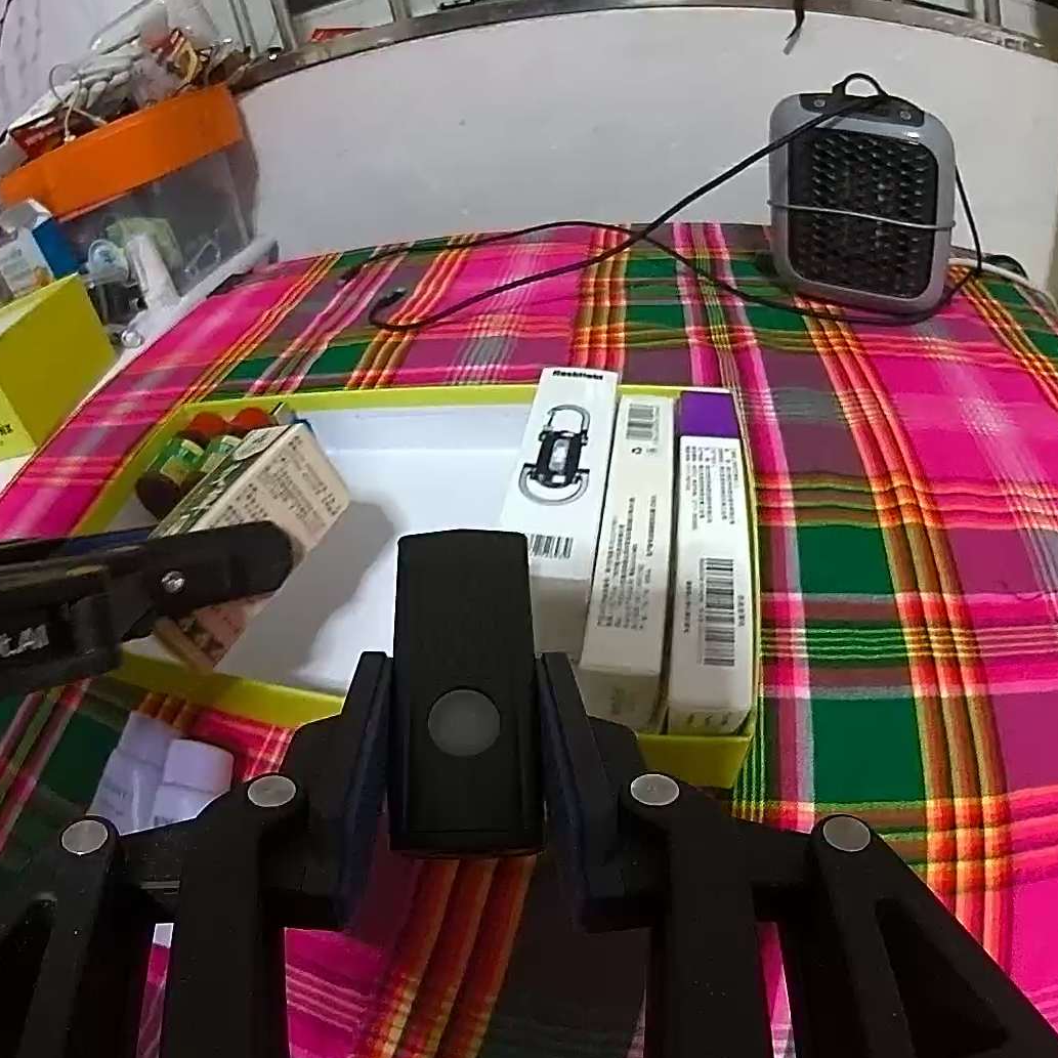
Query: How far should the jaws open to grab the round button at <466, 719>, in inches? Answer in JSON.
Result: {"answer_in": 0.5}
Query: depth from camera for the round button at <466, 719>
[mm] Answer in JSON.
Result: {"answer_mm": 108}
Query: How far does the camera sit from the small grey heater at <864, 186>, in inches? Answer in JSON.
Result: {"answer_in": 10.9}
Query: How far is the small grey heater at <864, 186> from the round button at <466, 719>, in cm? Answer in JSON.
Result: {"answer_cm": 35.9}
